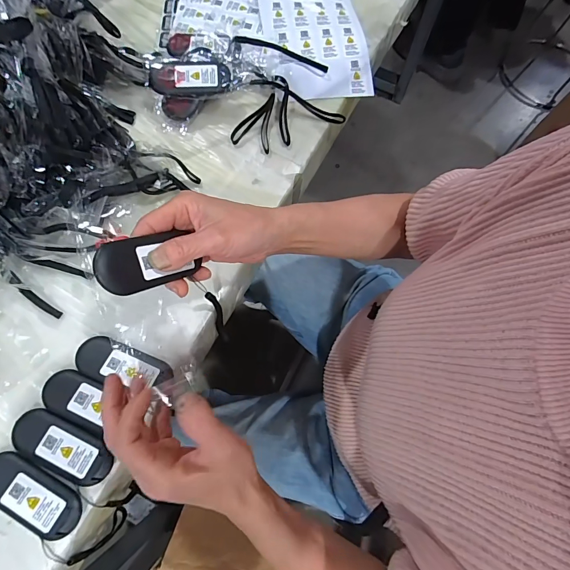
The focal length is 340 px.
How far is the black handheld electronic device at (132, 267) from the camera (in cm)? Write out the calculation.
Edge pixels: (92, 262), (191, 232)
Physical span across the view ≈ 7.9 cm
Span in the image = √((191 − 92)² + (262 − 232)²) = 103 px
Distance from the camera = focal length × physical span ÷ span in the image = 340 × 7.9 ÷ 103 = 26.1 cm
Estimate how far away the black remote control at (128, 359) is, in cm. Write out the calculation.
Edge pixels: (81, 344), (168, 379)
Physical span across the view ≈ 8.9 cm
Span in the image = √((168 − 81)² + (379 − 344)²) = 94 px
Distance from the camera = focal length × physical span ÷ span in the image = 340 × 8.9 ÷ 94 = 32.2 cm
